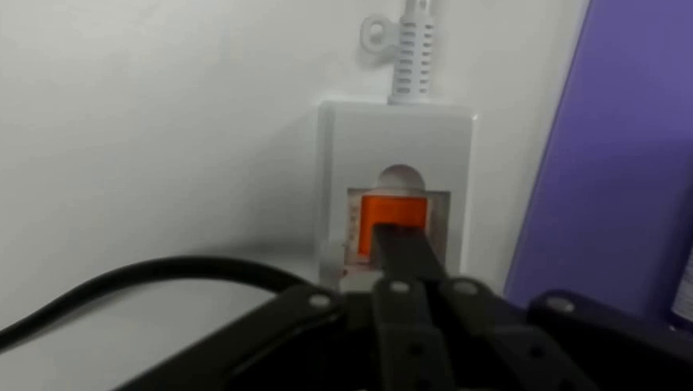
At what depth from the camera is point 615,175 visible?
23.2cm

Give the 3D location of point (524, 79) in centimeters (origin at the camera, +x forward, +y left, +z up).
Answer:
(22.4, -6.6, 4.4)

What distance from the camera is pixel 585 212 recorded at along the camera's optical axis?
9.20 inches

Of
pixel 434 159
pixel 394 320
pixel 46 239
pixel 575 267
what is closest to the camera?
pixel 394 320

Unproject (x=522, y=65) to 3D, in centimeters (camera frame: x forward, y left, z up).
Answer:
(22.3, -6.5, 4.9)

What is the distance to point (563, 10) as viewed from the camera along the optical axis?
8.72 inches

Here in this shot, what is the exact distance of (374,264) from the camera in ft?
0.56

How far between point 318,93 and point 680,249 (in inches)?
6.07

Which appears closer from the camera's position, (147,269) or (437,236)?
(437,236)

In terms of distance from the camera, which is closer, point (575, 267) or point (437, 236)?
point (437, 236)

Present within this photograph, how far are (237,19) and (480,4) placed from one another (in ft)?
0.29

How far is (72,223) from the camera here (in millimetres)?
217

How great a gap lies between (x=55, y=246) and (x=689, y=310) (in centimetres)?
24.3

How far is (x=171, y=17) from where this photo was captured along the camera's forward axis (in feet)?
0.69

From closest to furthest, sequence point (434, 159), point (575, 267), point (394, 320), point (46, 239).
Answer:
point (394, 320)
point (434, 159)
point (46, 239)
point (575, 267)

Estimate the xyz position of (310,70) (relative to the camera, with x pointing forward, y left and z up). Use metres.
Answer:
(0.217, 0.014, 0.047)

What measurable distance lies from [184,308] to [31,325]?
6.2 centimetres

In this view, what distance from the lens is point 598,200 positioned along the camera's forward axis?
9.18 inches

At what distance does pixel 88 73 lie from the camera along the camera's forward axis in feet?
0.69

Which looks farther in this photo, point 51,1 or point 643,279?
point 643,279

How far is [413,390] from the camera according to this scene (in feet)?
0.29

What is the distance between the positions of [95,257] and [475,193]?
0.15 metres

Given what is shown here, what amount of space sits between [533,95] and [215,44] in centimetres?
12.1
